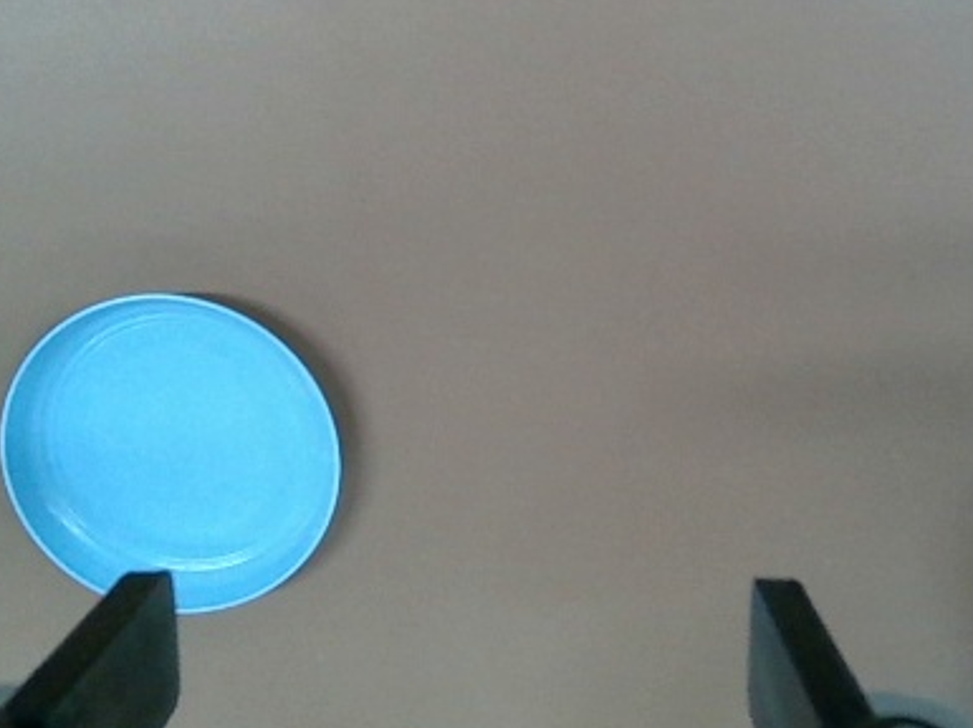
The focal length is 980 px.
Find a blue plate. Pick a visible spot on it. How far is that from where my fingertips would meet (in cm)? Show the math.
Where the fingertips would meet: pixel (472, 602), depth ≈ 16.4 cm
Blue plate: pixel (168, 433), depth ≈ 58.5 cm
Ahead = object depth − fingertip depth = 58.5 − 16.4 = 42.1 cm
Right of the fingertips ≈ -21.0 cm
Down from the fingertips ≈ 5.2 cm
Distance = √(ahead² + right² + down²) = √(42.1² + (-21.0)² + 5.2²) = 47.3 cm
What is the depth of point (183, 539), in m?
0.60
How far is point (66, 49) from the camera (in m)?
0.54
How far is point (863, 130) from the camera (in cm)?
55.1
